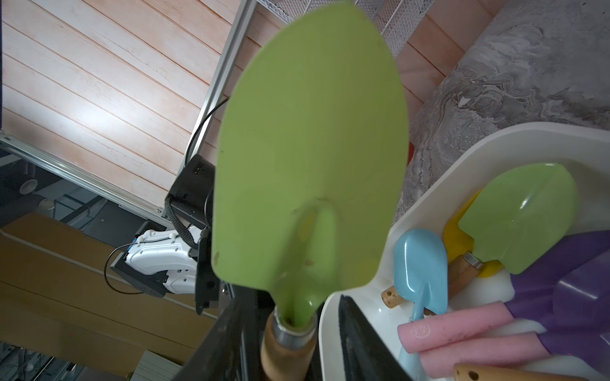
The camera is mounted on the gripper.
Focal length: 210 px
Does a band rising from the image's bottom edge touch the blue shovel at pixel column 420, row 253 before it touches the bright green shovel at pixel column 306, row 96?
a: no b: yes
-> b
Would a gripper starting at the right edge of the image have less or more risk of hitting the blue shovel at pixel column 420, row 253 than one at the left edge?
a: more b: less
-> a
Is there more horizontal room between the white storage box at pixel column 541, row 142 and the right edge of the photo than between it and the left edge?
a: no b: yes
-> a
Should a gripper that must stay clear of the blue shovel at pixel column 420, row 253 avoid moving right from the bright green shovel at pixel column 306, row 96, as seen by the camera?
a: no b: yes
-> b
